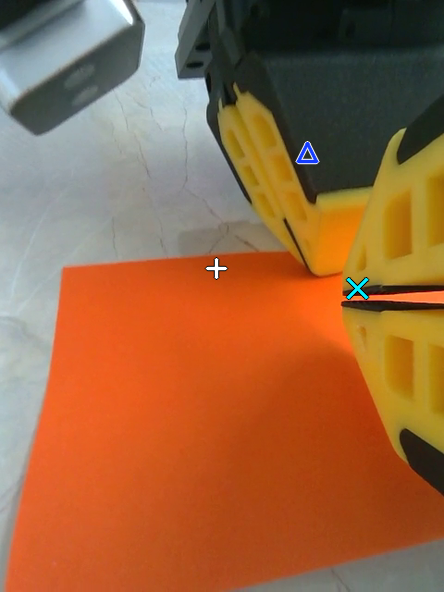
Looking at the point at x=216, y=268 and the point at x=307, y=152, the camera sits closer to the point at x=307, y=152.
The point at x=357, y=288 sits 8 cm from the camera.
